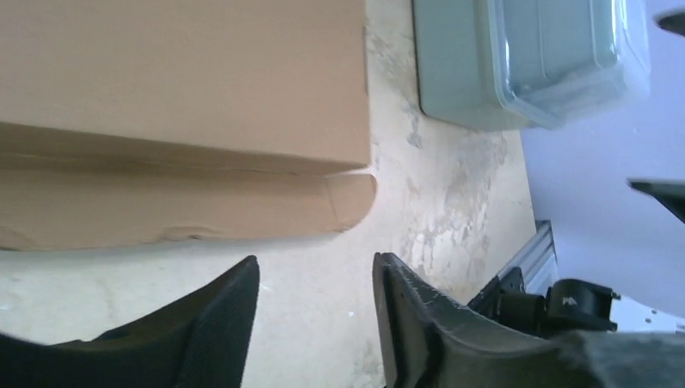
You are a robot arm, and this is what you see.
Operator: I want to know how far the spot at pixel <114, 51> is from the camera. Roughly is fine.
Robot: The depth is 18 cm.
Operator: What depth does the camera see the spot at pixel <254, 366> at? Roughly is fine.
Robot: Somewhere near 29 cm.
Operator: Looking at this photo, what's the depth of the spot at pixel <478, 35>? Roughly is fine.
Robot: The camera is 40 cm from the spot at pixel <478, 35>.
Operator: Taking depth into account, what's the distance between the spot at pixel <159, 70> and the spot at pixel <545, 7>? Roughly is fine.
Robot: 37 cm
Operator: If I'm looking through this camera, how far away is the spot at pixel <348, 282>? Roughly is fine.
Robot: About 37 cm from the camera.
